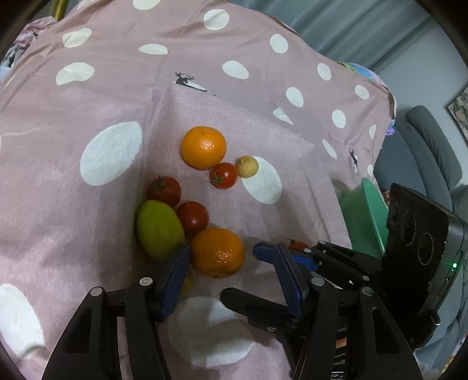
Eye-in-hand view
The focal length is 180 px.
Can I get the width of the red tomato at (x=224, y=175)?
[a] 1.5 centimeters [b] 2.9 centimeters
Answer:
b
